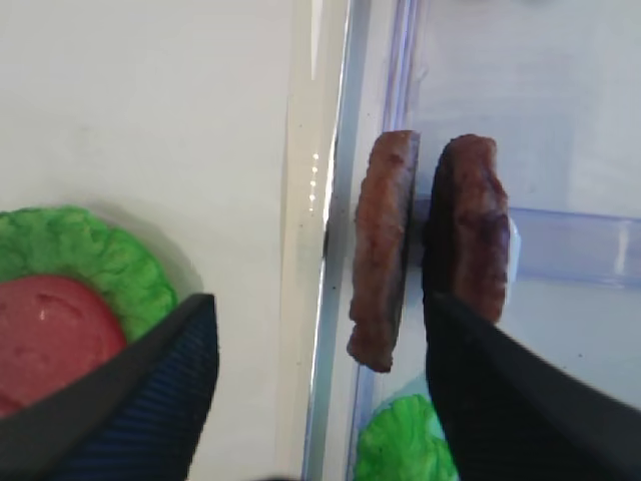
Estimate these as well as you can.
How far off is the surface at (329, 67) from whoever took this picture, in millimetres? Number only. 231
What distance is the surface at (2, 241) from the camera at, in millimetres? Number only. 236
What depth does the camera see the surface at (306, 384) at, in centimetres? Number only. 25.5
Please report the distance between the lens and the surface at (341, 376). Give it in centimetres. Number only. 25.4
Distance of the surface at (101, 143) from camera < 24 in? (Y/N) Y
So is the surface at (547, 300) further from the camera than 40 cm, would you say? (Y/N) N
